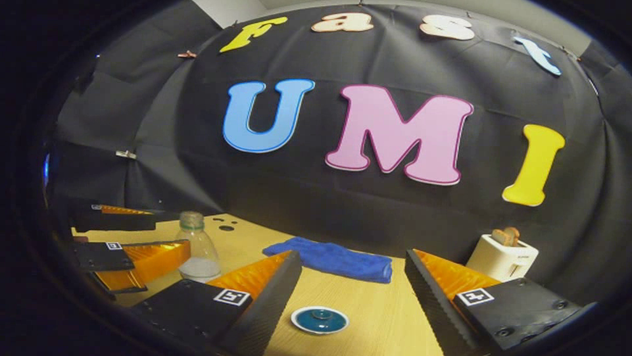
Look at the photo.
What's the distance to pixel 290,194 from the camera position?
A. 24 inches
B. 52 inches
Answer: A. 24 inches
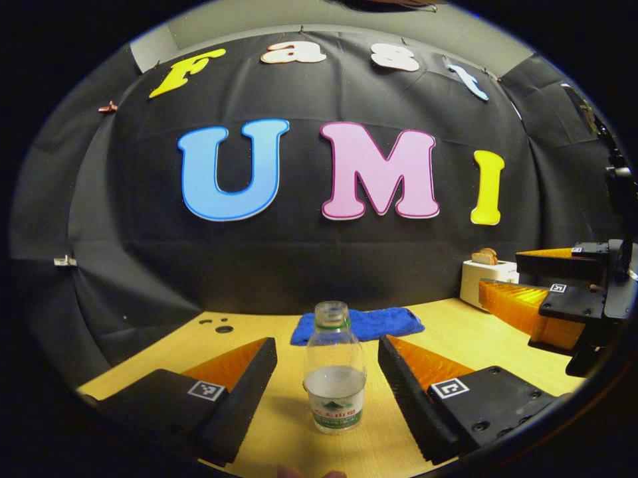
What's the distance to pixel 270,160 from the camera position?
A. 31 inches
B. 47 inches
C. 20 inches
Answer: C. 20 inches
